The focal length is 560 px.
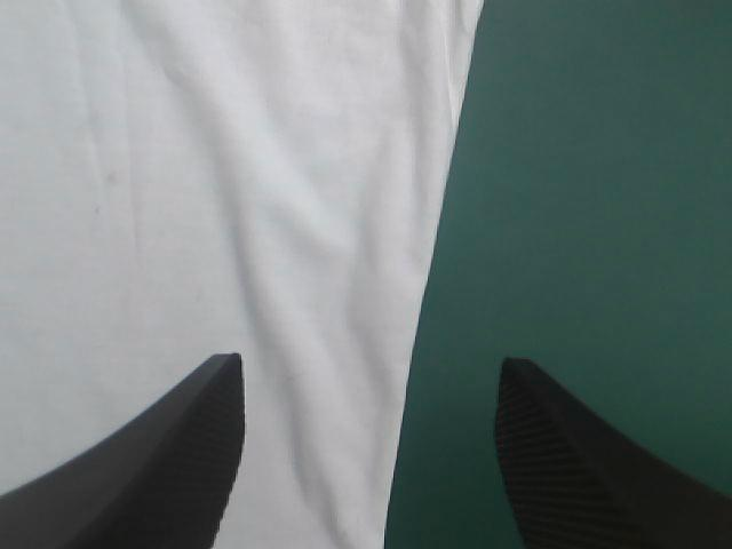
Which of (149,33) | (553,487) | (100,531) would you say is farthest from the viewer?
(149,33)

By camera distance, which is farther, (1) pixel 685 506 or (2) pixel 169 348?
(2) pixel 169 348

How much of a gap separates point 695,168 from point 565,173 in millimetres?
62

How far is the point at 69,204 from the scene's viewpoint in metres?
0.246

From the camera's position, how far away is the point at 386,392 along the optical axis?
262 millimetres

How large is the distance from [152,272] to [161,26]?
105mm

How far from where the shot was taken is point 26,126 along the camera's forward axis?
24.0cm

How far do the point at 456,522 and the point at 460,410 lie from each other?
5.4 cm

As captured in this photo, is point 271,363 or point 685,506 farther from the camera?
point 271,363

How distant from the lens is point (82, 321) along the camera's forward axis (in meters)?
0.250

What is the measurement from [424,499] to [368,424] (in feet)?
0.149

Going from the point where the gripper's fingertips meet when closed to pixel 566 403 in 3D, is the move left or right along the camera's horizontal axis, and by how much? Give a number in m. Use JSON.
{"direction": "right", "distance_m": 0.033}

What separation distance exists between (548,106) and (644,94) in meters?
0.045

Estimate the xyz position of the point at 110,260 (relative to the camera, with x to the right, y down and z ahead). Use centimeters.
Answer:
(-11.1, 0.5, 24.9)

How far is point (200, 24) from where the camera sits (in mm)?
243

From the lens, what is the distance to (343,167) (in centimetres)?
25.5

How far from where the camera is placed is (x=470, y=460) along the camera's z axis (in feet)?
0.879

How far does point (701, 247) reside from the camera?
268 mm

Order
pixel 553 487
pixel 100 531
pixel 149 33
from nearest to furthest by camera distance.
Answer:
pixel 100 531, pixel 553 487, pixel 149 33

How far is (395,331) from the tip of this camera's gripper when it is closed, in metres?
0.140

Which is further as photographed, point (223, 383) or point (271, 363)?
point (271, 363)

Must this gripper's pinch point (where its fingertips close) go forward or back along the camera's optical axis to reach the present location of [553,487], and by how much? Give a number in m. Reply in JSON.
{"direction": "back", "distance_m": 0.030}

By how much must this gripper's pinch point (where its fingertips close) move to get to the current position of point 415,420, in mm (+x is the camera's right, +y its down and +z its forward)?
(23, 48, 143)

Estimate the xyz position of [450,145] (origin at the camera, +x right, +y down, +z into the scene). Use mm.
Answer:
(39, -47, 258)

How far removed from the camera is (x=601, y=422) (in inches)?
3.63

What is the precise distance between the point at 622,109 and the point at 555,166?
1.59 inches

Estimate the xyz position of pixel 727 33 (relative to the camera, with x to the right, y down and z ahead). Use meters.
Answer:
(0.168, -0.099, 0.263)
